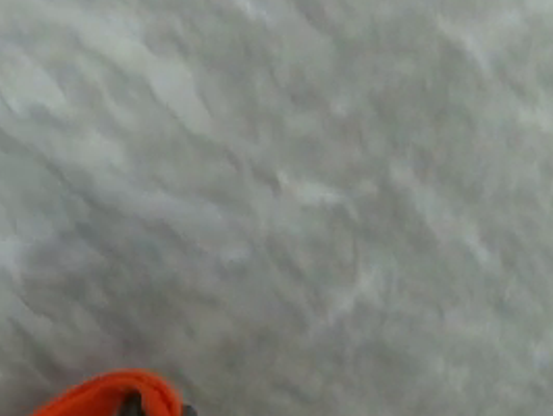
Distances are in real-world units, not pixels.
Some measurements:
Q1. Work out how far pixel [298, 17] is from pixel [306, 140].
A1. roughly 3.0 cm

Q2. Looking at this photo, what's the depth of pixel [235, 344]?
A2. roughly 20.0 cm

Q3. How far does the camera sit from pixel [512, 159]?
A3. roughly 22.8 cm

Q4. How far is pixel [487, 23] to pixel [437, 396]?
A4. roughly 9.9 cm

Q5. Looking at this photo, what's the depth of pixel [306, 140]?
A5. roughly 20.8 cm

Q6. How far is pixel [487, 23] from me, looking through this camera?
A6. roughly 22.6 cm

